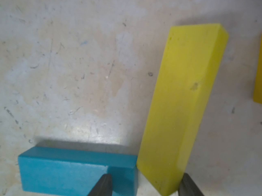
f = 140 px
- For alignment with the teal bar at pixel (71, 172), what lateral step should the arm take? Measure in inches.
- 2.1 inches left.
